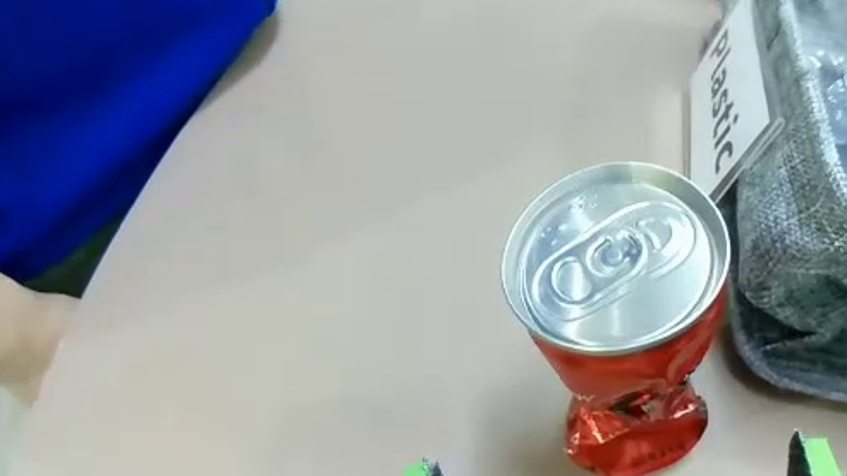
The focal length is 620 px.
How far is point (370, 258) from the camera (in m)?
0.28
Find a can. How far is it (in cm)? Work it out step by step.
Position in the image: (617, 255)
Edge pixels: (542, 350), (726, 278)
Size in pixels = √((726 − 542)² + (350 − 278)²) = 198 px
True size ≈ 4.3 cm
Distance = focal length × true size ÷ size in pixels = 620 × 4.3 ÷ 198 = 13.5 cm
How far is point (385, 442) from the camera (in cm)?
23.5
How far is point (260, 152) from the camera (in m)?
0.32
